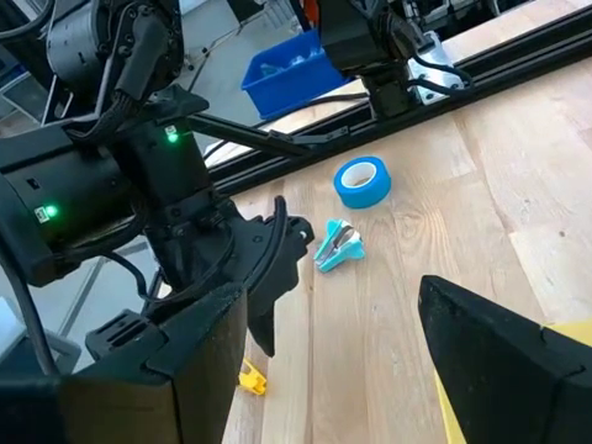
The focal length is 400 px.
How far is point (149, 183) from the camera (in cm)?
24.2
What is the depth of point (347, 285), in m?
0.391
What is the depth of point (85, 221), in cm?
21.5
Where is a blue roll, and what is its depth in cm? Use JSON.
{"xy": [361, 180], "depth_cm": 46.3}
